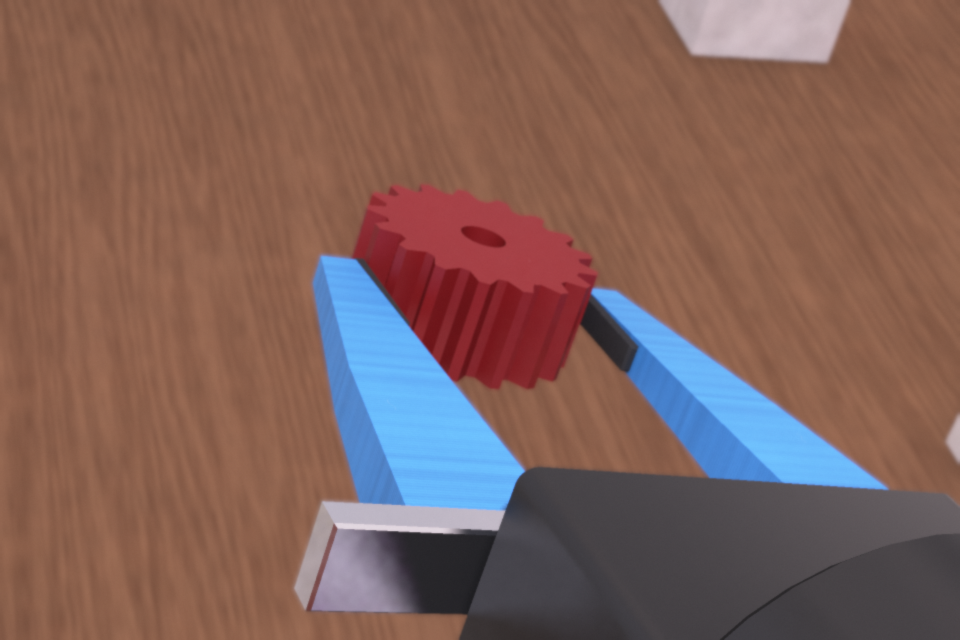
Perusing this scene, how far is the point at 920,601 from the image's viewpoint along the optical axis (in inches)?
8.20

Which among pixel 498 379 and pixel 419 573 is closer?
pixel 419 573

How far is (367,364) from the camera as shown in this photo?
0.948ft

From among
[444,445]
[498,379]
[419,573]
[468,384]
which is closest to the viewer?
[419,573]

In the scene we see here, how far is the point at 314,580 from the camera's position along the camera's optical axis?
0.241 metres

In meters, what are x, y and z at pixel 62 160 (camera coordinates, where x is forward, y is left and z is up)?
(2.142, 0.479, 0.183)

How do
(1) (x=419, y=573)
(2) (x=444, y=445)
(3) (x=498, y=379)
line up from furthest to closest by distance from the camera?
(3) (x=498, y=379) → (2) (x=444, y=445) → (1) (x=419, y=573)

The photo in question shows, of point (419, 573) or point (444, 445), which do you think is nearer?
point (419, 573)

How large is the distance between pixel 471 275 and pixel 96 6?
7.208ft

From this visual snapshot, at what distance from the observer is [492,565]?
24.8 cm

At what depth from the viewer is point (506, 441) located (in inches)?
75.57

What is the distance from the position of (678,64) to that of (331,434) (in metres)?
0.993

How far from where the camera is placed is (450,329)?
32.6cm

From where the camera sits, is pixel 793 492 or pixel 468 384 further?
pixel 468 384

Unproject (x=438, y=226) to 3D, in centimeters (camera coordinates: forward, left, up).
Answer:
(33.7, 0.7, 1.7)

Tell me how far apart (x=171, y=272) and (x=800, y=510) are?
180.7cm

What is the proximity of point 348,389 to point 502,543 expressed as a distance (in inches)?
1.92

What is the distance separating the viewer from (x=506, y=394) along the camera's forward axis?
77.92 inches

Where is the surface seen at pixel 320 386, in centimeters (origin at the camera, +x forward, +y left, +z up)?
(192.6, 16.4, -6.9)

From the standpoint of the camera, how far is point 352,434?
10.96 inches

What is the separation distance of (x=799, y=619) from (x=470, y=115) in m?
2.217

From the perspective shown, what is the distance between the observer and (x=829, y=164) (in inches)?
98.46

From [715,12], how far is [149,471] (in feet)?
3.955
